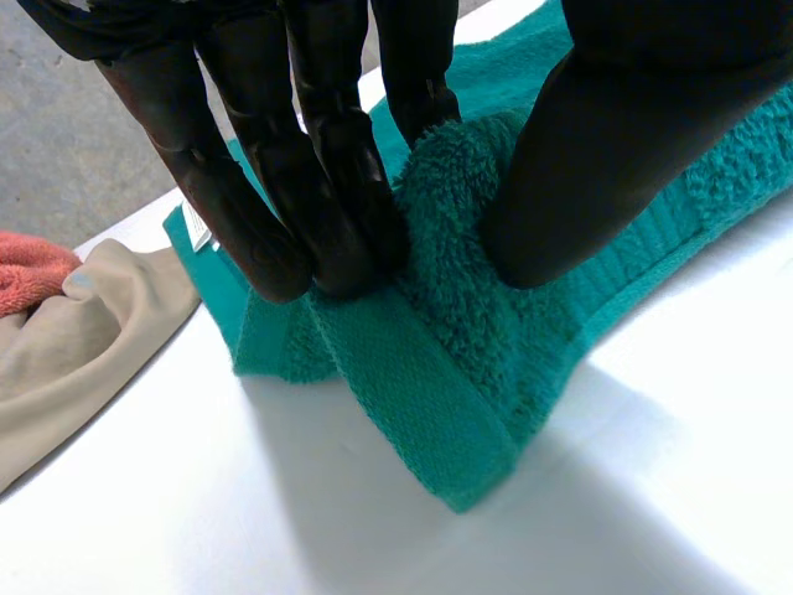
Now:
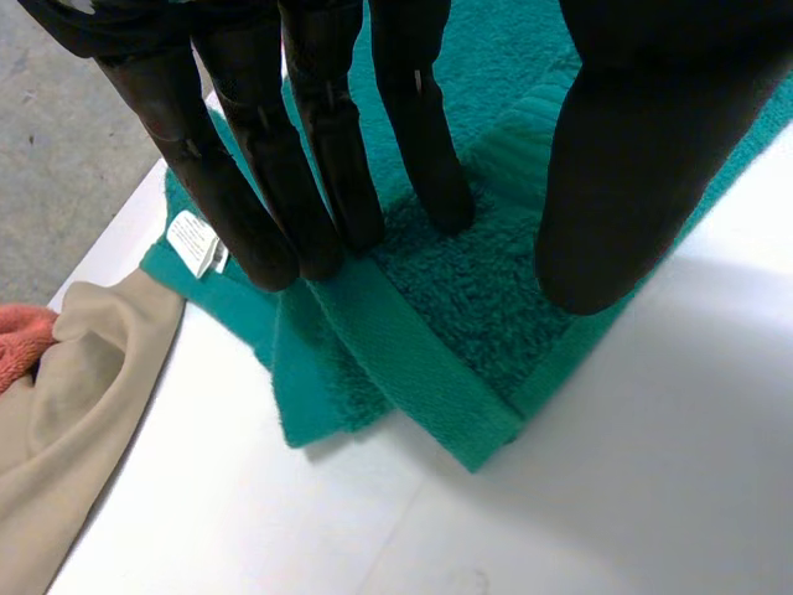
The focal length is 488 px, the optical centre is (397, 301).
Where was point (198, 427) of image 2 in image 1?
[156, 442]
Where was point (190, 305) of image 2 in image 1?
[202, 306]
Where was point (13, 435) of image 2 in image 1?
out of view
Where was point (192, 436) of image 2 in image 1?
[145, 450]
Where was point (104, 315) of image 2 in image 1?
[118, 285]
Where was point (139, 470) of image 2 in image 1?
[79, 461]
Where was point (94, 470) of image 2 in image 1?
[36, 442]
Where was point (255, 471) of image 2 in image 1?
[190, 524]
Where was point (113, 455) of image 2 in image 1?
[62, 434]
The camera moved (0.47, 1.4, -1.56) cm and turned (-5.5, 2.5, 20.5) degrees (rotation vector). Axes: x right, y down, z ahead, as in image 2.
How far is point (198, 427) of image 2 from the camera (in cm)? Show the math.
In image 1: (156, 442)
Lens distortion: small
With the camera's turn undone = (156, 442) rotated by (5.5, -2.5, -20.5) degrees = (194, 473)
Disparity in y = 473 - 427 = 46 px
Pixels from centre = 473 - 301 = 172 px
Depth = (focal length * move down - pixels from centre * move ahead) / disparity = (488 * 1.4 - 172 * (-1.56)) / 46 = (683.2 - (-268.32)) / 46 = 951.52 / 46 = 20.7 cm
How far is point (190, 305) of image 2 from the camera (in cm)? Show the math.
In image 1: (202, 306)
Lens distortion: small
With the camera's turn undone = (202, 306) rotated by (5.5, -2.5, -20.5) degrees = (184, 333)
Disparity in y = 333 - 305 = 28 px
Pixels from centre = 333 - 301 = 32 px
Depth = (focal length * move down - pixels from centre * move ahead) / disparity = (488 * 1.4 - 32 * (-1.56)) / 28 = (683.2 - (-49.92)) / 28 = 733.12 / 28 = 26.2 cm
